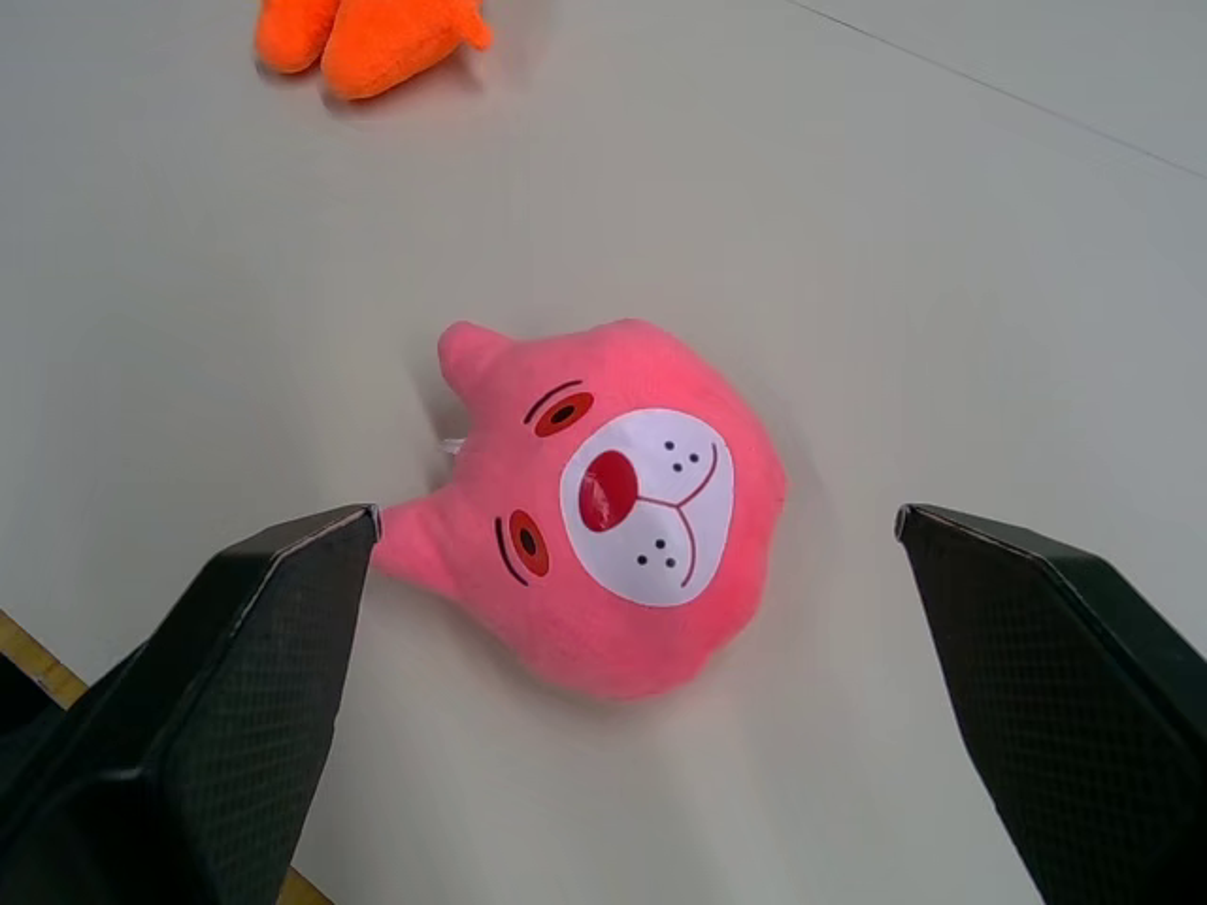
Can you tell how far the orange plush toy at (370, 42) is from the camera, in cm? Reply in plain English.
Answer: The orange plush toy at (370, 42) is at a depth of 28.9 centimetres.
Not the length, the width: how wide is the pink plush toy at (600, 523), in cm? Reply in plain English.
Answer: The estimated width of the pink plush toy at (600, 523) is 8.5 centimetres.
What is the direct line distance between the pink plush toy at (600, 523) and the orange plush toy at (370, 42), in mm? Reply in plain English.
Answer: From the pink plush toy at (600, 523) to the orange plush toy at (370, 42) it is 226 millimetres.
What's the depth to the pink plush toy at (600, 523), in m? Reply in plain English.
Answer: Relative to the camera, the pink plush toy at (600, 523) sits at a depth of 0.179 metres.
